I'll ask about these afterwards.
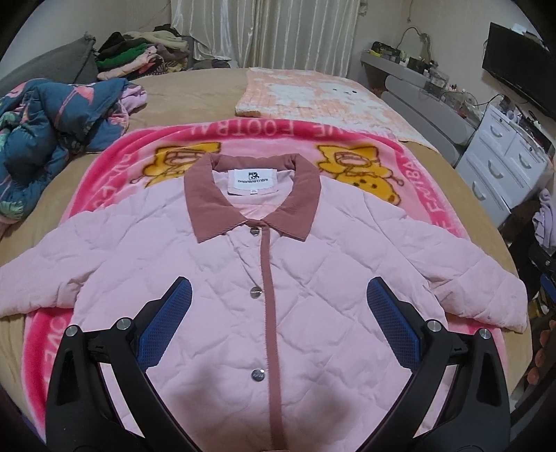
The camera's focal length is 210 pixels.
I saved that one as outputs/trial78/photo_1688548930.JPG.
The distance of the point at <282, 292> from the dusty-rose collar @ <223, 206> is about 15.7 cm.
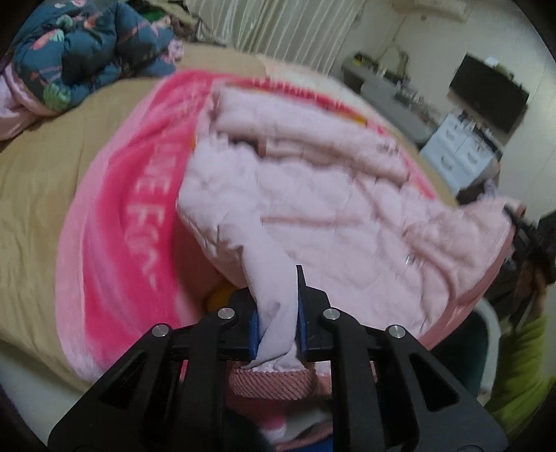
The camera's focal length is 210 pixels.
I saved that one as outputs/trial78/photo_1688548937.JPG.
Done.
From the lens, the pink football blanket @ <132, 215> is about 21.1 cm away.
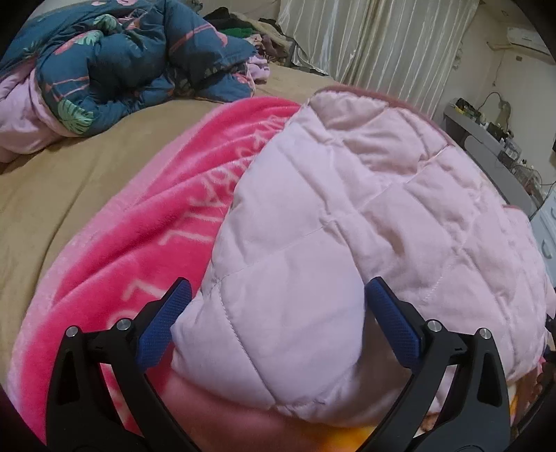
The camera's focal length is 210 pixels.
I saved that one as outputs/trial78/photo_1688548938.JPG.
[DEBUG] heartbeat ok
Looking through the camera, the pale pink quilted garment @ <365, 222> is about 12.5 cm away.
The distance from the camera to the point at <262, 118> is 39.6 cm.
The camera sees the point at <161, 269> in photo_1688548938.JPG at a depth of 16.3 cm.
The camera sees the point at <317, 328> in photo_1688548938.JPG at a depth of 8.8 cm.
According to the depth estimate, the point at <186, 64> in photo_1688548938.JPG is 43.1 cm from the camera.
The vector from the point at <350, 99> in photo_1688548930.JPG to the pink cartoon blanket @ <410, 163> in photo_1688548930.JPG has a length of 58.2 cm.
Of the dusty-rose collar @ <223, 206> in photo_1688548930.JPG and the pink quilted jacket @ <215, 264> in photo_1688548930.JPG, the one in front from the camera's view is the pink quilted jacket.
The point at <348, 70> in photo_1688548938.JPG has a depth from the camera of 187.0 cm.
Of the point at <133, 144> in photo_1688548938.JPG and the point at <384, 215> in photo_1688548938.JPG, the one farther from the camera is the point at <133, 144> in photo_1688548938.JPG.
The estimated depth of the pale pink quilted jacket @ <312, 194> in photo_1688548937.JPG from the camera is 30.3 cm.
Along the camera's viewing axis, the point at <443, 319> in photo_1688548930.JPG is 21.8 cm out.
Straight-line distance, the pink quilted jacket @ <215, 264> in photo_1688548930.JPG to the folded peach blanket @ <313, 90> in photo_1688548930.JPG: 97.5 cm.
